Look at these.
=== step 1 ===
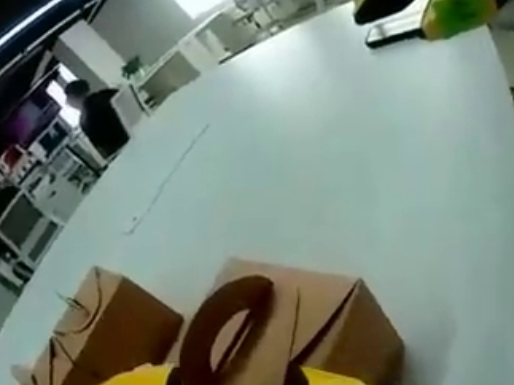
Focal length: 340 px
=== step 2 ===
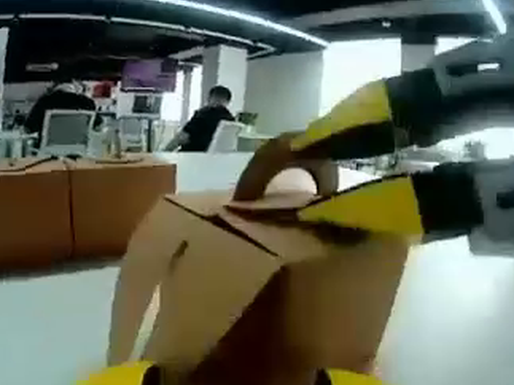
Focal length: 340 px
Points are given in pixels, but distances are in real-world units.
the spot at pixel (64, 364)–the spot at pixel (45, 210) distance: 14.2 centimetres.
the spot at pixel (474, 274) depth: 30.9 centimetres.
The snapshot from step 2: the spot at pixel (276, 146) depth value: 14.0 centimetres.
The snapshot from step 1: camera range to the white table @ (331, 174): 34.9 centimetres.
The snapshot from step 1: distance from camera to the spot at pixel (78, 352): 24.1 centimetres.
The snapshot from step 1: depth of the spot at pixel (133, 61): 432.8 centimetres.
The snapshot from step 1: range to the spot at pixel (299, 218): 33.1 centimetres.
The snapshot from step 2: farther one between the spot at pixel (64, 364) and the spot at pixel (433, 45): The spot at pixel (433, 45).
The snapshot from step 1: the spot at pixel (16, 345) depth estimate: 58.3 centimetres.
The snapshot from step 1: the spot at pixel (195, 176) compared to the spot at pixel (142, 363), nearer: The spot at pixel (142, 363).
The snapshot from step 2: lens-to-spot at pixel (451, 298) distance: 25.3 centimetres.
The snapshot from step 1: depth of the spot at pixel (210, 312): 14.2 centimetres.
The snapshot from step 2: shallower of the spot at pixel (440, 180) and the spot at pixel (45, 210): The spot at pixel (440, 180).
